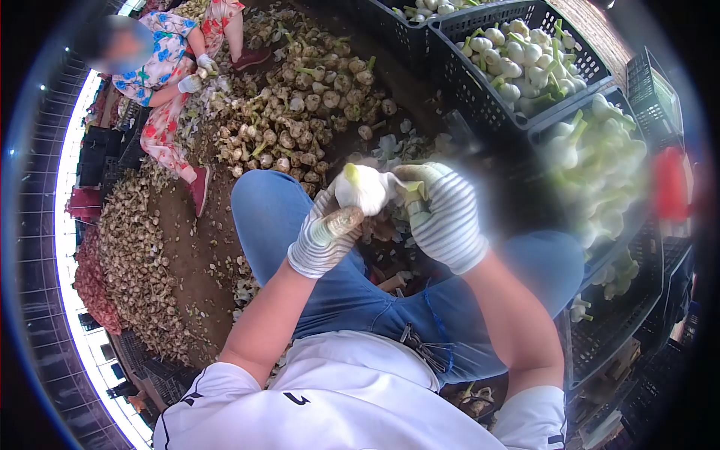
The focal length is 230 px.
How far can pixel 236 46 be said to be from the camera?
72.9cm

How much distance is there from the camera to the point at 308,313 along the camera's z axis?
1.359ft

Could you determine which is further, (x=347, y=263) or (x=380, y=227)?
(x=347, y=263)

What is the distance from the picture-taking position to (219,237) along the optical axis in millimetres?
950

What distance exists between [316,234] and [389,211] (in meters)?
0.09

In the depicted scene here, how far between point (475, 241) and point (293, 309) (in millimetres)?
253

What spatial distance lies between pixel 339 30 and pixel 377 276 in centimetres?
88.6

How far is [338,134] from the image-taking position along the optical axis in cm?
72.7

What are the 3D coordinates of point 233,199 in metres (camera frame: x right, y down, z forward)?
(-0.245, -0.046, 0.407)

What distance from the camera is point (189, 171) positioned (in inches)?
32.91

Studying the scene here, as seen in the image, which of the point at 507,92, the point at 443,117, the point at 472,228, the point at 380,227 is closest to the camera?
the point at 472,228

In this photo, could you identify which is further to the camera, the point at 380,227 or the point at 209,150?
the point at 209,150

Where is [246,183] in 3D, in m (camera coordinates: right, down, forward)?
(-0.212, -0.074, 0.398)

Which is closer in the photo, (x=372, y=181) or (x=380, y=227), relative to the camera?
(x=372, y=181)

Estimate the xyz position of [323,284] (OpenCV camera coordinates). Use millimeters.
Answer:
(-64, 115, 423)

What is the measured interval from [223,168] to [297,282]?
2.964ft

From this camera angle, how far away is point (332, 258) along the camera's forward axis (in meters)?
0.28

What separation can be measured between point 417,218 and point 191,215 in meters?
1.23

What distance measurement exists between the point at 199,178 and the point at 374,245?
2.766ft

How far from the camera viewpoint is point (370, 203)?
0.24 meters

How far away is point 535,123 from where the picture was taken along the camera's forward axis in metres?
0.29

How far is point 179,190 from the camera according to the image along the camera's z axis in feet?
3.43

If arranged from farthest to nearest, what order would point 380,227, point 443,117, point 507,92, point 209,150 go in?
point 209,150 → point 443,117 → point 507,92 → point 380,227
